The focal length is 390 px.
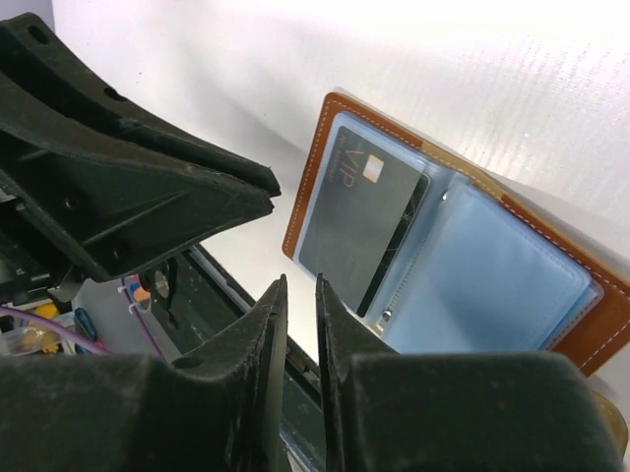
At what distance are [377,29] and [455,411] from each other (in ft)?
0.57

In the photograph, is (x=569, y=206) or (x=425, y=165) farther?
(x=425, y=165)

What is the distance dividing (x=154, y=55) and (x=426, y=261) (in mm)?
286

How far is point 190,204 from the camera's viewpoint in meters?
0.17

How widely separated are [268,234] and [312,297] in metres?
0.05

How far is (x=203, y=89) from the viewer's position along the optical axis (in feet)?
0.91

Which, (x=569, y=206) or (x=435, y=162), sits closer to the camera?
(x=569, y=206)

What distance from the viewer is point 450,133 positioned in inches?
6.19

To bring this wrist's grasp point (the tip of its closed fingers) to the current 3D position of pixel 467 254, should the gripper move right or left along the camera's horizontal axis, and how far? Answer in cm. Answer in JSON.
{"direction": "right", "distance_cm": 6.4}

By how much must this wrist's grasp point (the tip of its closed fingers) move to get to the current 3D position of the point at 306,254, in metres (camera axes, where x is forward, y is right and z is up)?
(0.073, 0.000, 0.010)

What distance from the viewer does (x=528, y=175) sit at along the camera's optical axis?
5.54 inches

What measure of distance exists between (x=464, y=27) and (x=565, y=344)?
119 millimetres

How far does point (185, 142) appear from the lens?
0.544 ft

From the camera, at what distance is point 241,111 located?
25.1 centimetres

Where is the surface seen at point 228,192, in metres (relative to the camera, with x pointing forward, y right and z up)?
(0.166, -0.038, 0.020)

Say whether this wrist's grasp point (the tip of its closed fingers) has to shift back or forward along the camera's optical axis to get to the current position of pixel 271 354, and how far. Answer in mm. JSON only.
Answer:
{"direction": "back", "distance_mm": 59}

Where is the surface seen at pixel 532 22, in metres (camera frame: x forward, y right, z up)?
(0.128, 0.072, 0.073)

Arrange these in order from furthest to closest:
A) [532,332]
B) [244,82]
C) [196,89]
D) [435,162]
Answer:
[196,89], [244,82], [435,162], [532,332]

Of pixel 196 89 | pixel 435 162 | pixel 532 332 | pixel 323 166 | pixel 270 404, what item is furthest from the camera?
pixel 196 89

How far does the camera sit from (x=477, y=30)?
141mm

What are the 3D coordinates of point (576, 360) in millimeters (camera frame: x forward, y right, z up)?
(126, 85, -40)

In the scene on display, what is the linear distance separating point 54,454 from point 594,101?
6.10 inches

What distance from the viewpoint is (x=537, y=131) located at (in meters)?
0.14

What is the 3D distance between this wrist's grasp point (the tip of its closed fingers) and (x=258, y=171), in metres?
0.06

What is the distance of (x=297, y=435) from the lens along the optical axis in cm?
30.1

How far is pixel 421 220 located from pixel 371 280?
44 mm

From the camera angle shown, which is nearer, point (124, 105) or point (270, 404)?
point (270, 404)
